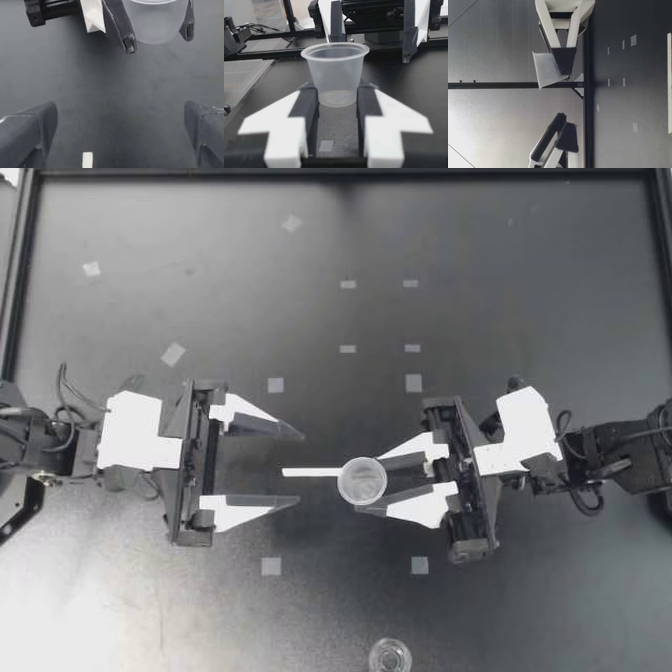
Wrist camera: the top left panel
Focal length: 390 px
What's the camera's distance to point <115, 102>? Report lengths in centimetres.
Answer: Somewhere near 38.2 centimetres.
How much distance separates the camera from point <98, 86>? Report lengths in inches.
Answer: It's about 15.7 inches away.
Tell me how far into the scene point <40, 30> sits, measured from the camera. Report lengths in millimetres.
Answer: 478 millimetres or so.
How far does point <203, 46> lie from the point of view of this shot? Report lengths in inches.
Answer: It's about 17.3 inches away.
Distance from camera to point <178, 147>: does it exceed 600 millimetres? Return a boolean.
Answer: False
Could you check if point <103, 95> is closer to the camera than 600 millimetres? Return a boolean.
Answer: True
